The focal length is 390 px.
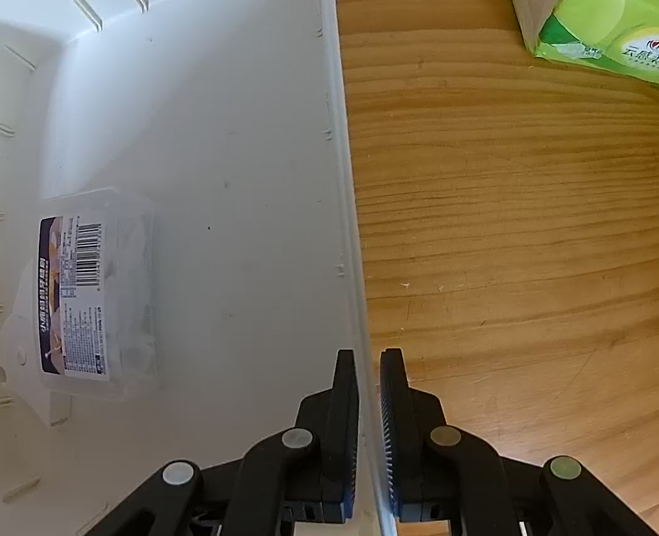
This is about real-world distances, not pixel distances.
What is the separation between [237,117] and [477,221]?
0.403 ft

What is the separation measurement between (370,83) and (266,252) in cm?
9.4

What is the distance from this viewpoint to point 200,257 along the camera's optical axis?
6.75 inches

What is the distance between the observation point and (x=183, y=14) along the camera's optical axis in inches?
7.23

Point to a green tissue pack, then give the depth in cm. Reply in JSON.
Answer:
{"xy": [632, 6], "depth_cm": 9.9}

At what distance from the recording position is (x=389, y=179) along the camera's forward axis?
16.6cm

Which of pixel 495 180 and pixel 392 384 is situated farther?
pixel 495 180

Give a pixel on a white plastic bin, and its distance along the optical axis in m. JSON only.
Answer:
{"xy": [209, 82], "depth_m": 0.178}

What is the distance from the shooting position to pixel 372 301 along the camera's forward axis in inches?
6.41

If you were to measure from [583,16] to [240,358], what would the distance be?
0.217 meters

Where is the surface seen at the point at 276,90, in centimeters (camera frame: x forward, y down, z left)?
(17.4, -8.6, 2.7)

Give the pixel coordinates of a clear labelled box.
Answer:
(95, 296)

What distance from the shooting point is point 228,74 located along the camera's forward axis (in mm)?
177

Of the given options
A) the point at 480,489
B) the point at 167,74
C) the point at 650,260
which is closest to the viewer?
the point at 480,489

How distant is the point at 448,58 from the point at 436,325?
0.431 feet

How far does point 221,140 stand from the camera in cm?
17.6

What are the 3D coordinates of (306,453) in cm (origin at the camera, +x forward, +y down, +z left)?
(7.4, 3.8, 0.5)

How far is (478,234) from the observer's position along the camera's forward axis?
0.525 feet

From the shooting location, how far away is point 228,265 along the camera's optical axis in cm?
17.0

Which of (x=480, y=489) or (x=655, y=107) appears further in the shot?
(x=655, y=107)
